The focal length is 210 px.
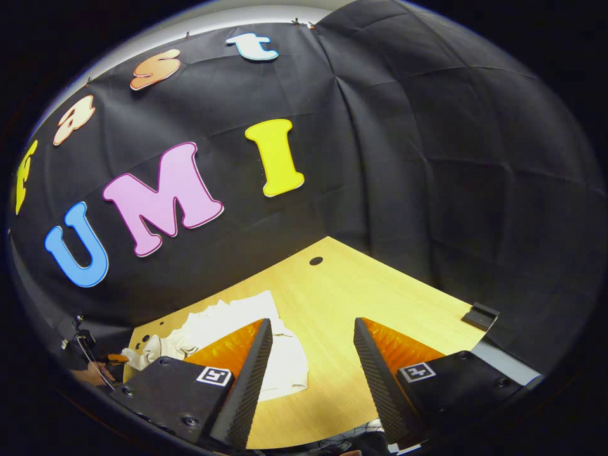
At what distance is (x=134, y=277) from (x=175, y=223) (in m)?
0.299

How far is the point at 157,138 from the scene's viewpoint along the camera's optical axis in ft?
1.459

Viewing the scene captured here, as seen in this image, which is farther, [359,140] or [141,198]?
[359,140]

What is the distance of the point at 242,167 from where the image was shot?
624 millimetres

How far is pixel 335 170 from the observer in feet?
2.629

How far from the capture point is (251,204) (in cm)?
68.6

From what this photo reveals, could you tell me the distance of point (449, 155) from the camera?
47.6 centimetres

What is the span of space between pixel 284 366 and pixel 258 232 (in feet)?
1.734

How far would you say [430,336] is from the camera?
0.288m

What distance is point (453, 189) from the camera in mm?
516

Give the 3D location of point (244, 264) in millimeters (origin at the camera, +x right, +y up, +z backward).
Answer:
(-232, -159, -752)

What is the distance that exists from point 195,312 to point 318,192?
730 millimetres

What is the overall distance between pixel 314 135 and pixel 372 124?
0.225 metres

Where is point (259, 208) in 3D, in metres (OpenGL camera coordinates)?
(-0.156, 0.078, -0.709)

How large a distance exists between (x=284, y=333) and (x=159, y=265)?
1.653 ft

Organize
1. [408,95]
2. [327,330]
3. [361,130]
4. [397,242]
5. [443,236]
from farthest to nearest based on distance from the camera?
[397,242] > [361,130] > [443,236] > [408,95] > [327,330]

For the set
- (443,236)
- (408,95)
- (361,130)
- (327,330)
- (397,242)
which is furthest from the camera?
(397,242)

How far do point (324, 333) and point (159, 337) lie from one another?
629 mm

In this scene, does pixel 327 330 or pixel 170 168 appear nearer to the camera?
pixel 327 330

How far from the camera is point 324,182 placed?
0.802m

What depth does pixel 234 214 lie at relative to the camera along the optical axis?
66.6 cm

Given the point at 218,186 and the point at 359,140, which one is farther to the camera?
the point at 359,140

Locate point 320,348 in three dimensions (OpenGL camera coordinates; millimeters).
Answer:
(36, -297, -369)
